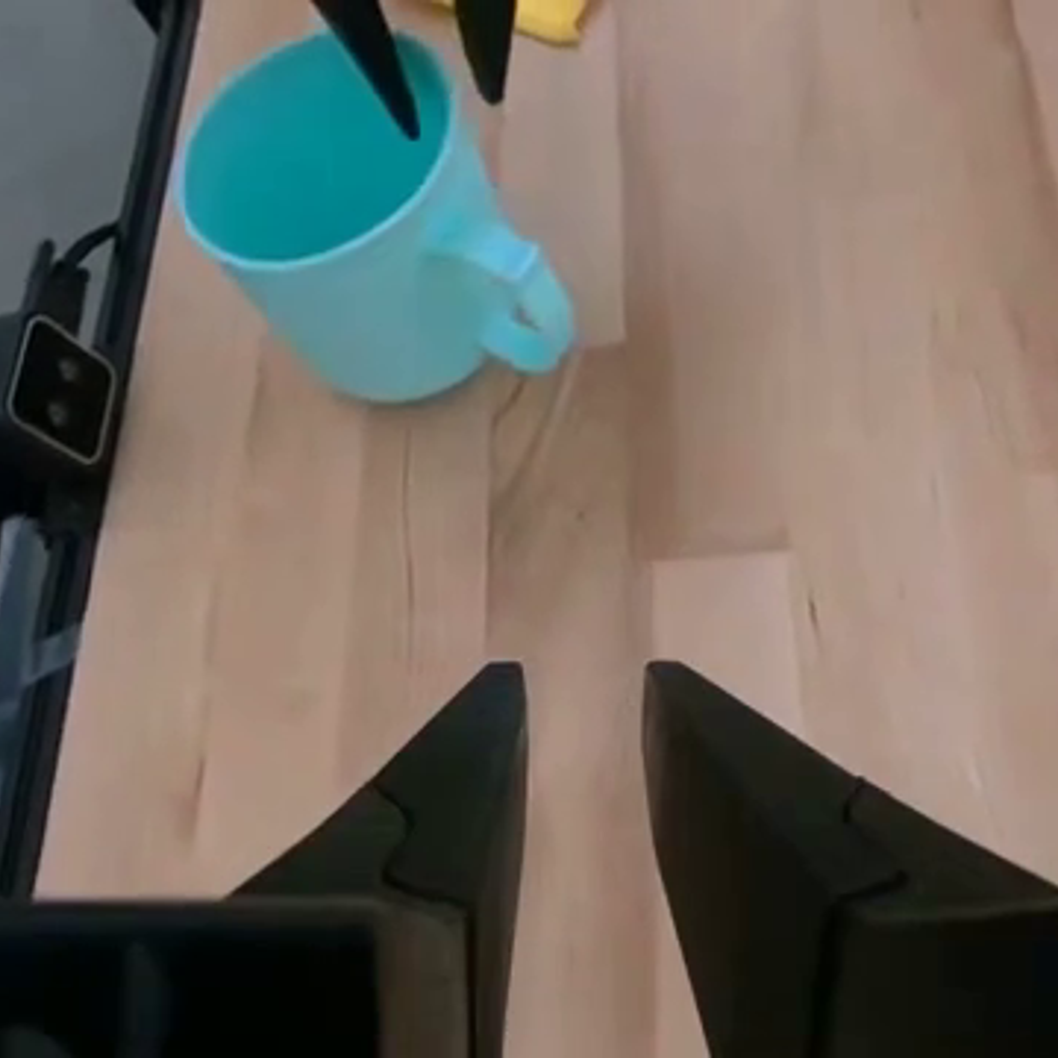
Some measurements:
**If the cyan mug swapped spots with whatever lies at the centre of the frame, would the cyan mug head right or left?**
right

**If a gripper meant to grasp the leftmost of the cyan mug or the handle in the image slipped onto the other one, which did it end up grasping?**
the handle

